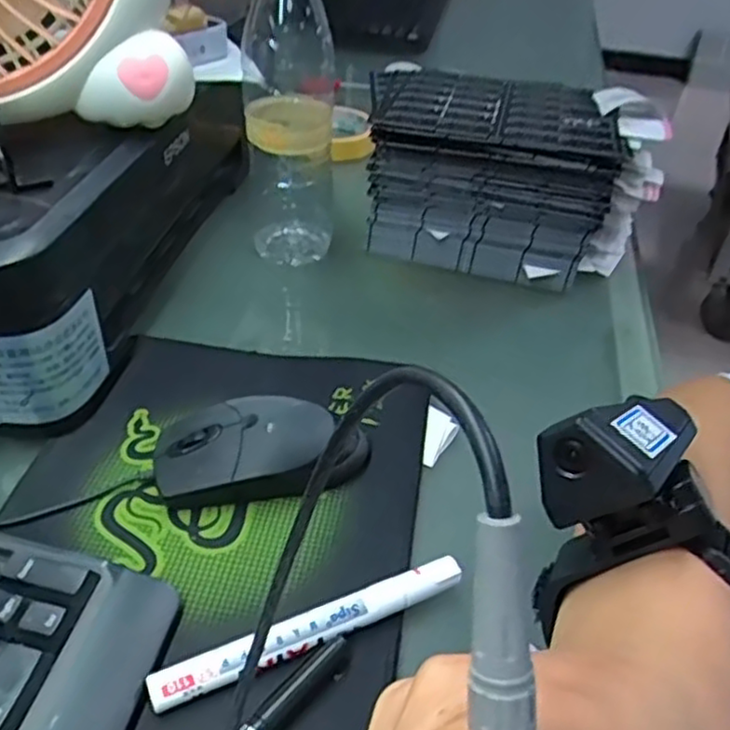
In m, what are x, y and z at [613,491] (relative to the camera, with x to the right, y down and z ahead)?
(0.071, 0.036, 0.204)

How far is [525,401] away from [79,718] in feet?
1.22

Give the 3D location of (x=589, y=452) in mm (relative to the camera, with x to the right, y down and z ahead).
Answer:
(65, 25, 206)

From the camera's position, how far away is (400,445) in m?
0.41

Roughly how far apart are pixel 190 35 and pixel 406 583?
411 millimetres

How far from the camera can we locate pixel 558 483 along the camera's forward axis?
213 mm

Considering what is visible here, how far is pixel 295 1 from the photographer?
1.477ft

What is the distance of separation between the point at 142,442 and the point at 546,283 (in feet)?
1.08

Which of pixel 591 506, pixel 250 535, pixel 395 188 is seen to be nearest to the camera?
pixel 591 506

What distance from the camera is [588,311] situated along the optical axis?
541 mm

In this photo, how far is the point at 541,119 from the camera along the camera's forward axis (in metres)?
0.52

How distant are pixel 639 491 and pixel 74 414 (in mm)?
316

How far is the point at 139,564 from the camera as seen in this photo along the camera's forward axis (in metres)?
0.34

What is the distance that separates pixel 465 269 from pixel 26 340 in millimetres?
332

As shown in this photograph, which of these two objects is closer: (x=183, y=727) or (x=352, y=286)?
(x=183, y=727)

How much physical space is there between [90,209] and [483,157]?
26.8 cm

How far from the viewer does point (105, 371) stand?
42.2cm

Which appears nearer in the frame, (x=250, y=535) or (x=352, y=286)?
(x=250, y=535)

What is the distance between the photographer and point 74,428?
40.5cm

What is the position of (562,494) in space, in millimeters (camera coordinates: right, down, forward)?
(59, 39, 213)

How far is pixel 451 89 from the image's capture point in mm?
560

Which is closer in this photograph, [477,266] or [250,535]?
[250,535]

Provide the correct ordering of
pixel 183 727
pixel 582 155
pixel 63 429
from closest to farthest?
pixel 183 727 < pixel 63 429 < pixel 582 155
